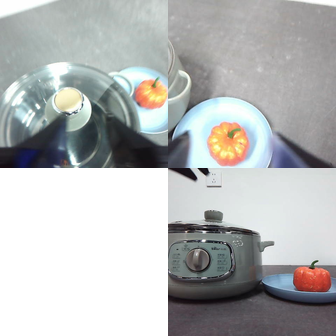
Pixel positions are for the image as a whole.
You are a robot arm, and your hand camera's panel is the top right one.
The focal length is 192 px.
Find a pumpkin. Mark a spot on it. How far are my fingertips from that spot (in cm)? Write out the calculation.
Where the fingertips would meet: at (231, 134), depth: about 13.4 cm
Pumpkin: at (228, 143), depth: about 33.9 cm
Forward = object depth - fingertip depth = 33.9 - 13.4 = 20.5 cm
Right of the fingertips: about -0.5 cm
Down from the fingertips: about 5.5 cm
Total distance = sqrt(forward^2 + right^2 + down^2) = sqrt(20.5^2 + (-0.5)^2 + 5.5^2) = 21.2 cm
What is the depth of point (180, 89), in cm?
36.1
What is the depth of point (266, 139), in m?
0.390
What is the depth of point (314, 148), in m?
0.384
